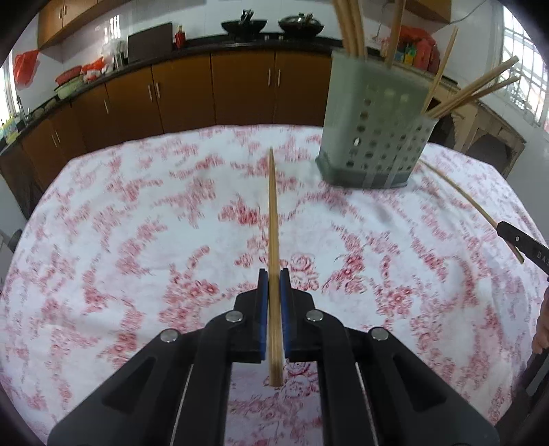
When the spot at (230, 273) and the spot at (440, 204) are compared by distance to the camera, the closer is the spot at (230, 273).
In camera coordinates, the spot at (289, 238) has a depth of 18.0 cm.
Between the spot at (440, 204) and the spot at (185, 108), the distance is 138.2 cm.
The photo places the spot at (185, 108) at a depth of 111.1 cm.
